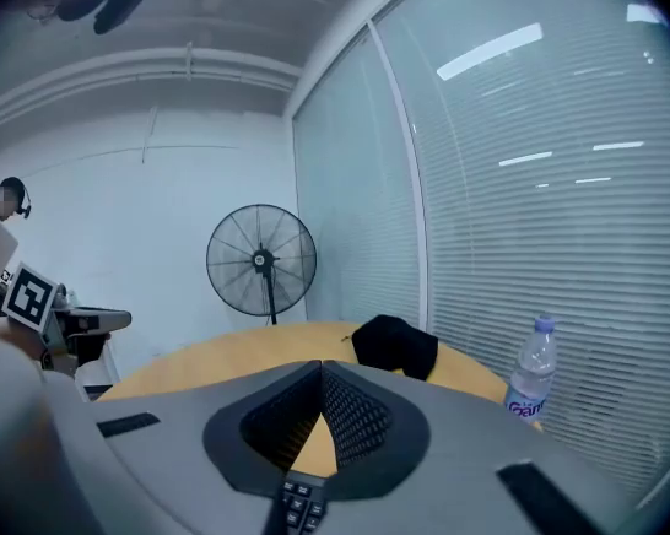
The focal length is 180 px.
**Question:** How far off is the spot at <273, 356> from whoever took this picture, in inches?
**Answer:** around 20.1 in

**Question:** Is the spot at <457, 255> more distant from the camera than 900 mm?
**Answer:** no

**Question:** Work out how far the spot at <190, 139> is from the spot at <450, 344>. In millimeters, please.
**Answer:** around 2132 mm

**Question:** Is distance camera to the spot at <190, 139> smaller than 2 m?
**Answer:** yes

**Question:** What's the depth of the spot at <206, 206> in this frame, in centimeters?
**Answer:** around 122.8 cm

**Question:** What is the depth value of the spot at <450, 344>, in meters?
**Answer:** around 0.577 m

